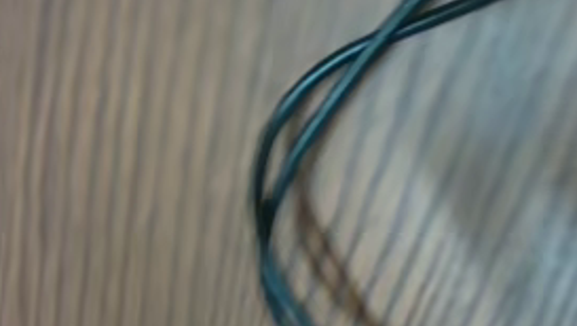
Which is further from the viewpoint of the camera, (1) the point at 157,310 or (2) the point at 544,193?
(1) the point at 157,310

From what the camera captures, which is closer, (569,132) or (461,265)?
(569,132)

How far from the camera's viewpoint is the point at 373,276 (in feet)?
0.714

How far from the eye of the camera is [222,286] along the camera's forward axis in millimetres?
248

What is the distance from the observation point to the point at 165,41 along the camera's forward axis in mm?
242

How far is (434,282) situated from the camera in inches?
8.15

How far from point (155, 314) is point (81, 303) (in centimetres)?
3.7

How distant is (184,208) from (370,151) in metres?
0.076

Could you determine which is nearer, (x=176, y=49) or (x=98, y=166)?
(x=176, y=49)

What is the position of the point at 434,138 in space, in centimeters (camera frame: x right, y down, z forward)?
(4.3, -0.7, 19.9)

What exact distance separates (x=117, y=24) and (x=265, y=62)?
0.060 metres

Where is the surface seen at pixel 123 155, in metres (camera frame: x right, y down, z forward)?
(-0.058, -0.002, 0.260)

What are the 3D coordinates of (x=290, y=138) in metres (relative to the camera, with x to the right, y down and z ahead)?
(0.002, -0.008, 0.224)

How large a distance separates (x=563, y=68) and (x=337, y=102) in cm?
6.8

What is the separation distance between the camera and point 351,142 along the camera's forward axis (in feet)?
0.700

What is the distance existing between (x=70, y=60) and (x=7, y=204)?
7.1 cm

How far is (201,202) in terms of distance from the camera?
247mm

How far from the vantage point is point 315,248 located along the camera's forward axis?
22.6 cm

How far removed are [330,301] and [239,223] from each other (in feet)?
0.136

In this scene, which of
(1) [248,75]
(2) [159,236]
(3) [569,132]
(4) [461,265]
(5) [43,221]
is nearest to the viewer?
(3) [569,132]

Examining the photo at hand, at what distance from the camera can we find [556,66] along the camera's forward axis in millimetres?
178

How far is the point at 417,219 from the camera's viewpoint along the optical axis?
20.6 cm

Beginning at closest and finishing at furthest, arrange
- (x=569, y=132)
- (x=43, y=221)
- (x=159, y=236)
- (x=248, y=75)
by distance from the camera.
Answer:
(x=569, y=132), (x=248, y=75), (x=159, y=236), (x=43, y=221)
